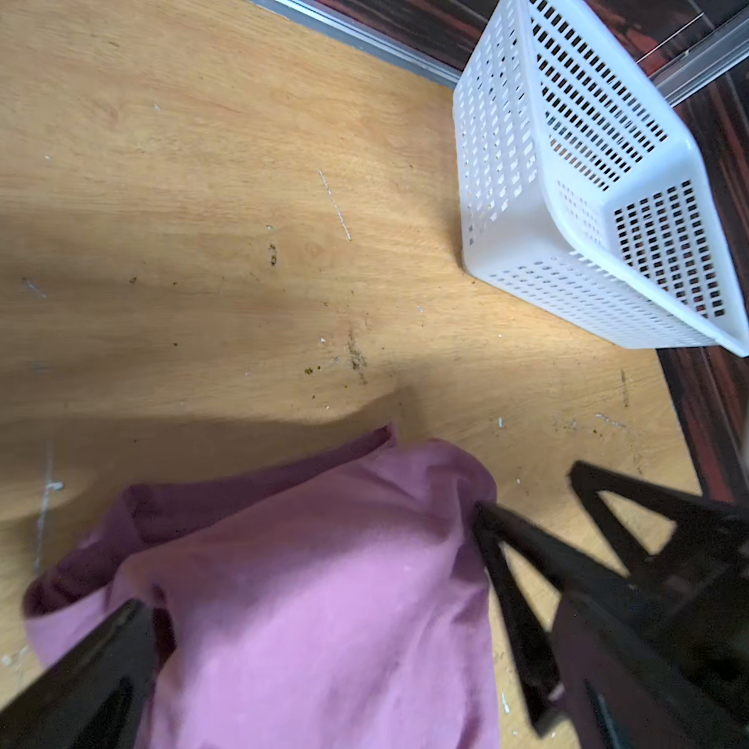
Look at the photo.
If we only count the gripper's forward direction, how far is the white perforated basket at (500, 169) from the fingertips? about 269 millimetres
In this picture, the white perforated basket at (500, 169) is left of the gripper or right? right
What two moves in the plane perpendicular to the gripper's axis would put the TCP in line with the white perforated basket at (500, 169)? right by 114 millimetres, up by 76 millimetres
